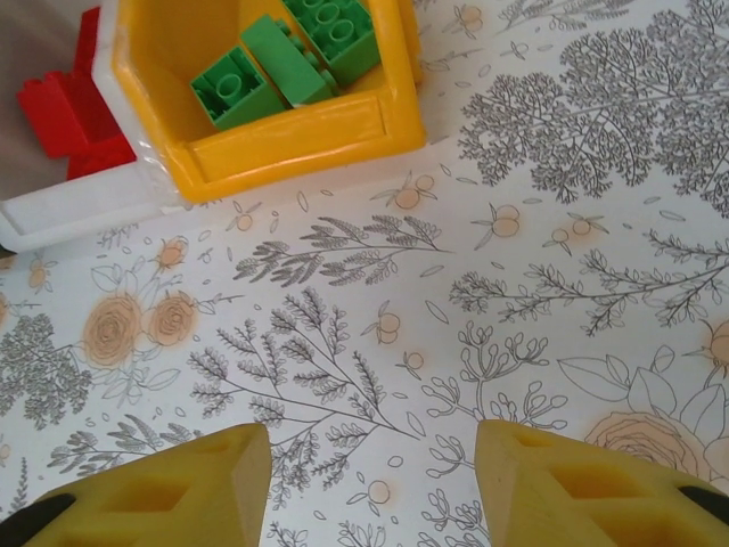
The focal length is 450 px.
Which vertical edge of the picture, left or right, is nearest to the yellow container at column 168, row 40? left
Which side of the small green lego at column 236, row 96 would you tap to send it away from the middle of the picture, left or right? right
